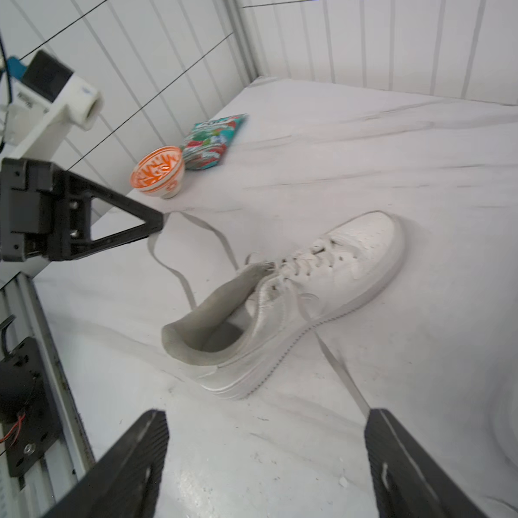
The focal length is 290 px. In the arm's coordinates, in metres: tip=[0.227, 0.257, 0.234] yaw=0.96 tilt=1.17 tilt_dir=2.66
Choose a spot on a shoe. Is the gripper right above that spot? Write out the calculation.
Shoe: pixel (256, 308)
Going straight down, the gripper lands at: (341, 480)
Error right in the picture ≈ -0.047 m
Error up in the picture ≈ 0.115 m
Picture right, in the arm's axes = (cos(yaw), sin(yaw)) = (cos(0.96), sin(0.96)) = (0.574, 0.819)
Picture up, in the arm's axes = (-sin(yaw), cos(yaw)) = (-0.819, 0.574)
Move = error right × picture right + error up × picture up = -0.047 × (0.574, 0.819) + 0.115 × (-0.819, 0.574) = (-0.121, 0.028) m
Goal = tip + move = (0.227, 0.257) + (-0.121, 0.028) = (0.106, 0.285) m
Distance to move = √((-0.121)² + 0.028²) = 0.124 m
Lined up (within 0.02 m)? 0.124 ≥ 0.02, so no
